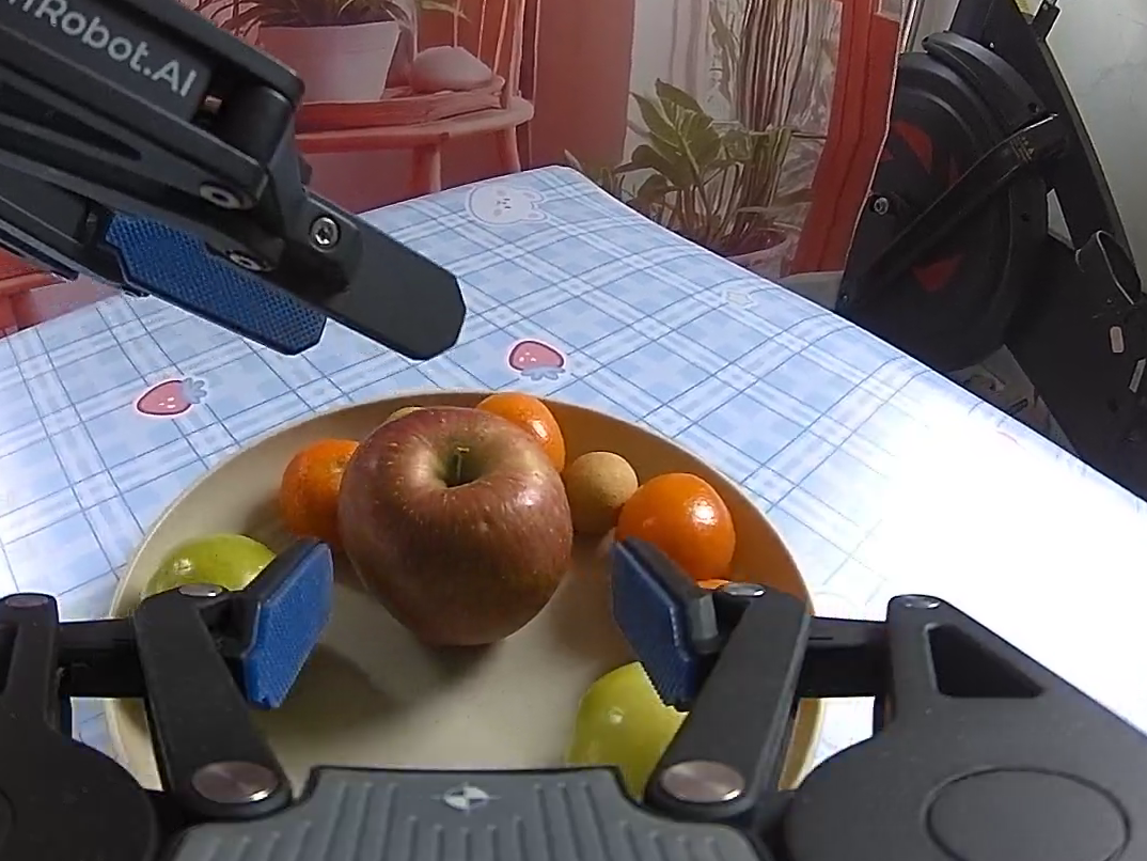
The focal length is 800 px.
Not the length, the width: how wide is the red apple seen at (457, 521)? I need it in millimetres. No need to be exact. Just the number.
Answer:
60
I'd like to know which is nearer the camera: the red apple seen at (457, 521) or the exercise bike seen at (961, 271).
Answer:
red apple
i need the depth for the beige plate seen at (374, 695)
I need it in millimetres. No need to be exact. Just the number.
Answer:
200
